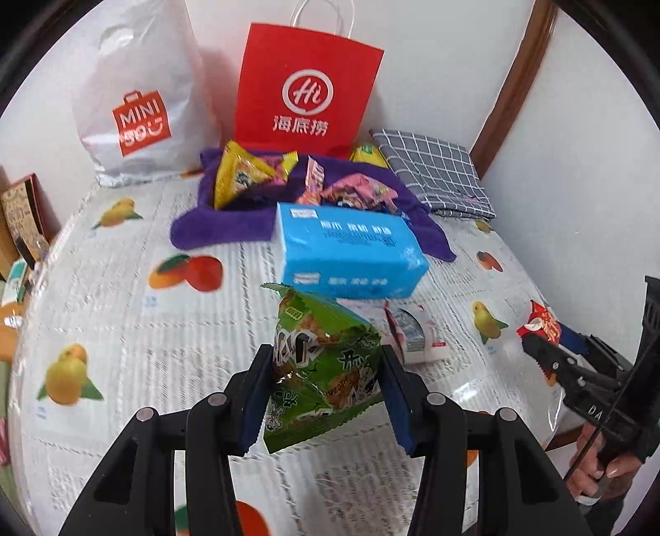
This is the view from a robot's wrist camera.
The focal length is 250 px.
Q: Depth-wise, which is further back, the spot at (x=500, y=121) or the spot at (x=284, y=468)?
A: spot at (x=500, y=121)
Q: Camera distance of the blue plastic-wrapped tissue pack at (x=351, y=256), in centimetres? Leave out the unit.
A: 22.8
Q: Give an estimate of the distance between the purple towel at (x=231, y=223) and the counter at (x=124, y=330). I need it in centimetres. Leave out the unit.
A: 16.1
